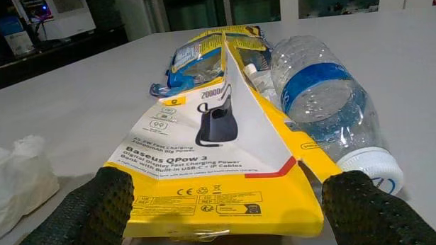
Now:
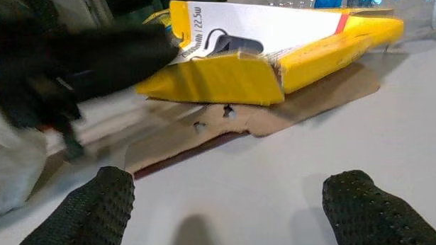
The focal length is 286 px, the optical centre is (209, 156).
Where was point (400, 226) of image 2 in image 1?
on the gripper
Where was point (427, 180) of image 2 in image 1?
out of view
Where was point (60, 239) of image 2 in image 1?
on the gripper
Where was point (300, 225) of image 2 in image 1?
out of view
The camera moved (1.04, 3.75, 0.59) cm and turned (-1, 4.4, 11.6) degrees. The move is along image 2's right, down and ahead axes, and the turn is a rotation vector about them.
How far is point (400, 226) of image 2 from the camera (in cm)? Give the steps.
Match in image 1: it moves with the camera, so can't triangulate
Depth ≈ 6.3 cm
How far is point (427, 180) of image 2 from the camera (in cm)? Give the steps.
Match in image 1: out of view, so can't triangulate
Depth ≈ 9.0 cm
